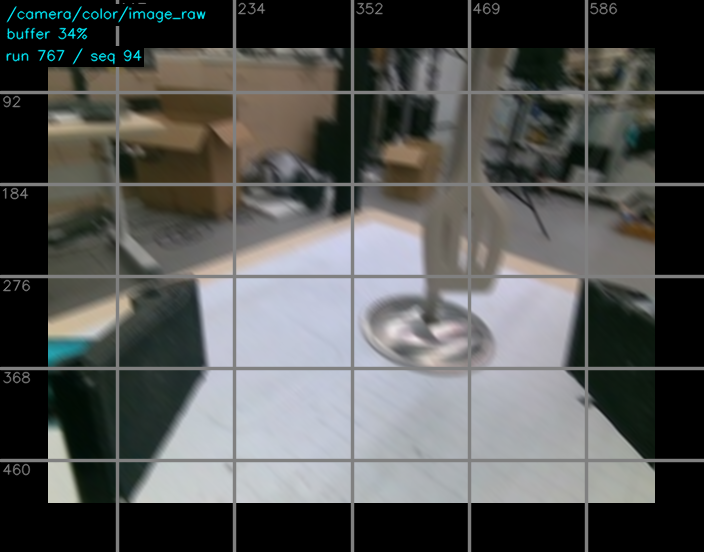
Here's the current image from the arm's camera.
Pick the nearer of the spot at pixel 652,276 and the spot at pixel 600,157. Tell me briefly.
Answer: The spot at pixel 652,276 is closest.
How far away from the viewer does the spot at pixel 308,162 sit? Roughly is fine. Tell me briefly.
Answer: 3.6 metres or so.
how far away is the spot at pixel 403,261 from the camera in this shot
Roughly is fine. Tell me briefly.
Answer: The spot at pixel 403,261 sits about 0.6 metres away.
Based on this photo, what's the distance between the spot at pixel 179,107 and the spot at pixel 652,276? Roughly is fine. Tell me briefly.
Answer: About 2.8 metres apart.
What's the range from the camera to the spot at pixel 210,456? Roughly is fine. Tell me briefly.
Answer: Looks like 0.3 metres.
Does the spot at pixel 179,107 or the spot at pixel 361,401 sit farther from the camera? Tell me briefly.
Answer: The spot at pixel 179,107, by depth.
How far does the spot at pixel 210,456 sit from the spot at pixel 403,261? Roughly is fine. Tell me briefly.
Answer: 0.4 metres or so.
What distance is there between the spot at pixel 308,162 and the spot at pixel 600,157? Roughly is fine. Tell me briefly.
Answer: ~2.4 metres
